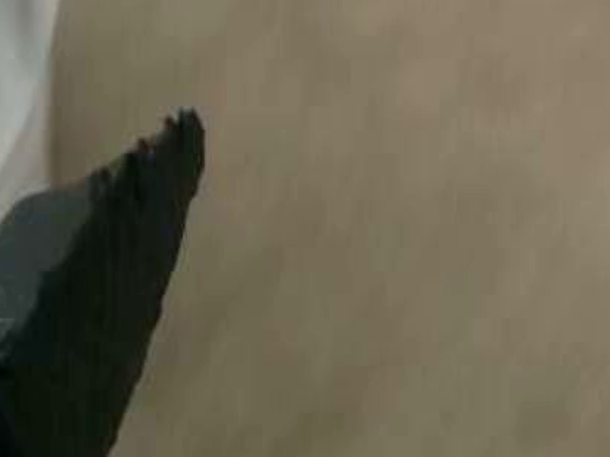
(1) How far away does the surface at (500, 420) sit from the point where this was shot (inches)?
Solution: 23 in
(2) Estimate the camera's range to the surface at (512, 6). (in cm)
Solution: 87 cm
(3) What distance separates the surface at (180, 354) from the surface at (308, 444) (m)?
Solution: 0.13 m
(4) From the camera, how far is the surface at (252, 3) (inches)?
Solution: 36 in
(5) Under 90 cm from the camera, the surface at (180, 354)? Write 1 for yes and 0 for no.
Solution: 1
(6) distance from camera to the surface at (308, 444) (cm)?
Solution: 60 cm
